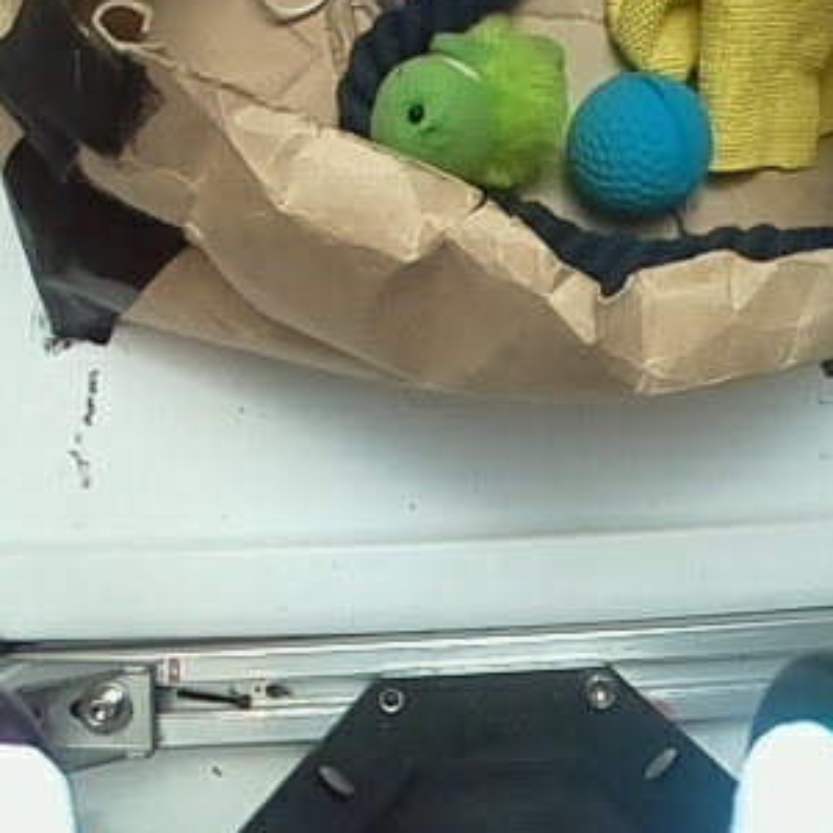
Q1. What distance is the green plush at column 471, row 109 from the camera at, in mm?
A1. I'd say 246 mm.

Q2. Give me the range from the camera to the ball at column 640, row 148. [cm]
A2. Its depth is about 25.0 cm.

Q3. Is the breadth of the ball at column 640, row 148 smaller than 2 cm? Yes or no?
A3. no

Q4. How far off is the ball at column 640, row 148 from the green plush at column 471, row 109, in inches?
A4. Roughly 1.9 in.

